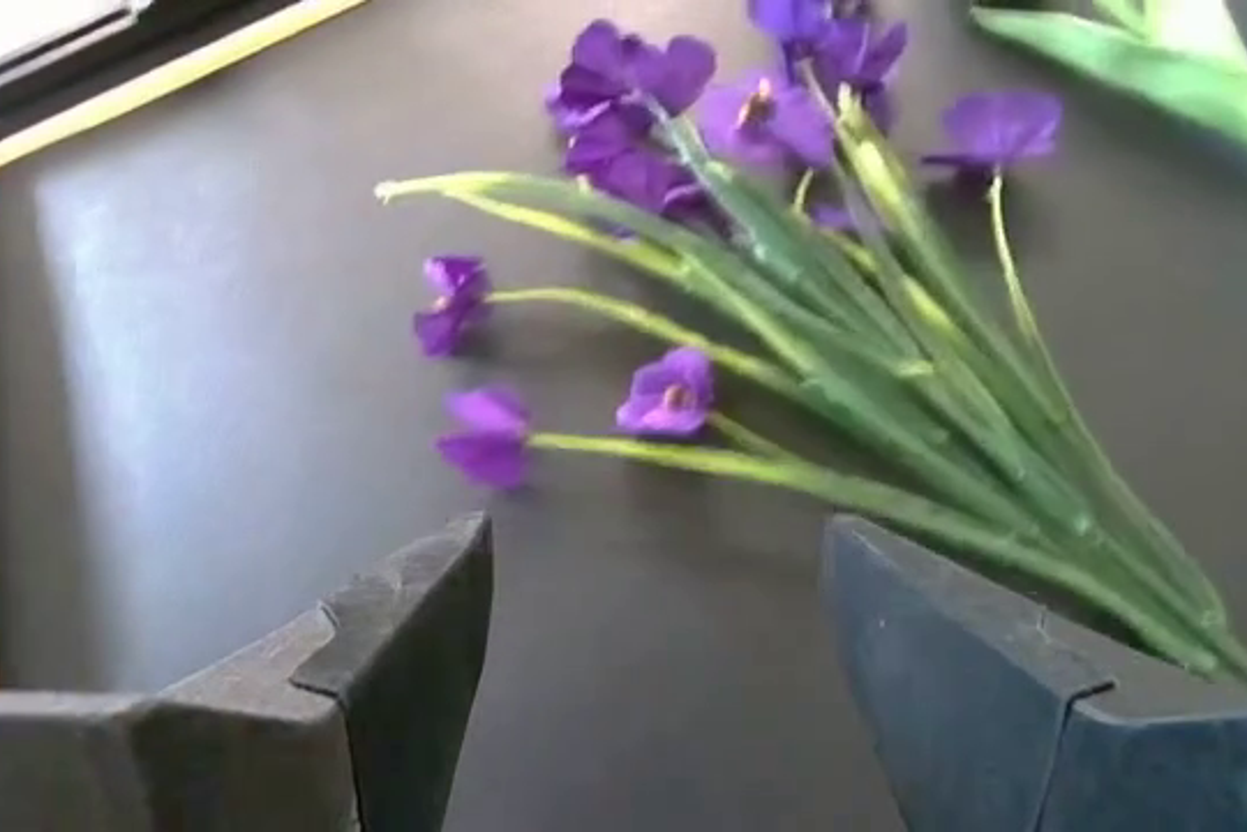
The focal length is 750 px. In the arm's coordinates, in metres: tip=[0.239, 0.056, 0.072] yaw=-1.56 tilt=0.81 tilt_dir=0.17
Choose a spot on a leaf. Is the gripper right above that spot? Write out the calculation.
Leaf: pixel (1190, 84)
Where the gripper would land: (700, 642)
Gap right in the picture ≈ 0.145 m
Gap up in the picture ≈ 0.141 m
Picture right, in the arm's axes = (cos(yaw), sin(yaw)) = (cos(-1.56), sin(-1.56)) = (0.011, -1.000)
Picture up, in the arm's axes = (-sin(yaw), cos(yaw)) = (1.000, 0.011)
Move = gap right * picture right + gap up * picture up = 0.145 * (0.011, -1.000) + 0.141 * (1.000, 0.011) = (0.143, -0.143) m
Target = tip + move = (0.239, 0.056) + (0.143, -0.143) = (0.382, -0.087) m
Length of the move = sqrt(0.143^2 + (-0.143)^2) = 0.202 m
Lined up (within 0.02 m)? 0.202 >= 0.02, so no
